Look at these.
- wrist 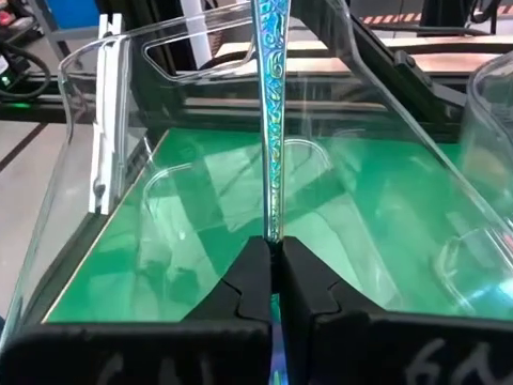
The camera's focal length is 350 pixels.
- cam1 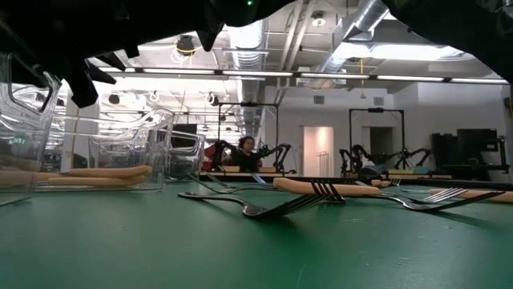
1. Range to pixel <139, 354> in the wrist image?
34 mm
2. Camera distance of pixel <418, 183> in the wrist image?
238 mm
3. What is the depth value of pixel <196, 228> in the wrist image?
237 mm
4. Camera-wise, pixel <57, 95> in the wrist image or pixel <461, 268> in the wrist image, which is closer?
Pixel <461, 268> in the wrist image
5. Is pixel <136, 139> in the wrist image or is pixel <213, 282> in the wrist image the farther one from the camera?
Pixel <136, 139> in the wrist image
